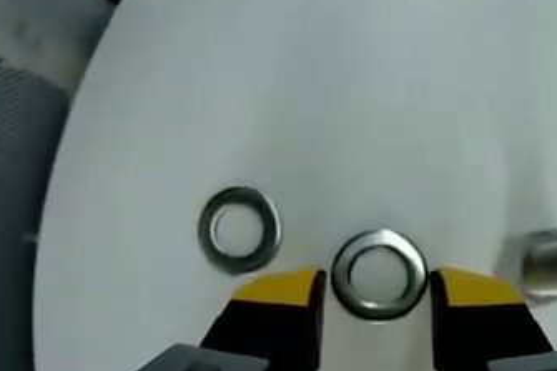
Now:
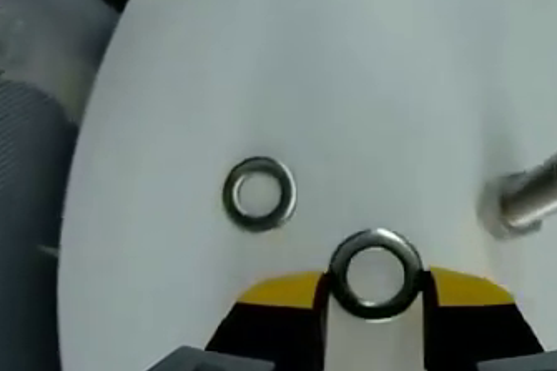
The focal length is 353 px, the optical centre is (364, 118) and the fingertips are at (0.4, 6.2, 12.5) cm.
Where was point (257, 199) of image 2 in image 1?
[236, 235]
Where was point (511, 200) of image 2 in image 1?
[538, 262]
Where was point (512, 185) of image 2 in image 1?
[542, 247]
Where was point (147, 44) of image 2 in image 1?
[138, 42]
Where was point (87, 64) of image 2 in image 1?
[80, 57]
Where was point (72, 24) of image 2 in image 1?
[69, 15]
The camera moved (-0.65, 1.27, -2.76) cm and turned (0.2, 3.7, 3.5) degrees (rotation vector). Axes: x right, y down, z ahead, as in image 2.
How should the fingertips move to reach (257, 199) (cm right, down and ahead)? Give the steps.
Match in image 1: (236, 235)
Lens distortion: too large to triangulate
Depth ≈ 15.7 cm
Right of the camera ≈ -5.0 cm
Down from the camera ≈ 3.8 cm
From the fingertips = (right, down, depth) - fingertips = (-5.0, 3.8, 15.7) - (0.4, 6.2, 12.5) = (-5.4, -2.4, 3.2) cm
Between the fingers? no
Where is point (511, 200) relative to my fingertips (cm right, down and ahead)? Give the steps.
Match in image 1: (538, 262)
Lens distortion: too large to triangulate
Depth ≈ 13.3 cm
Right of the camera ≈ 6.0 cm
Down from the camera ≈ 3.3 cm
From the fingertips = (right, down, depth) - fingertips = (6.0, 3.3, 13.3) - (0.4, 6.2, 12.5) = (5.6, -2.9, 0.8) cm
Between the fingers? no
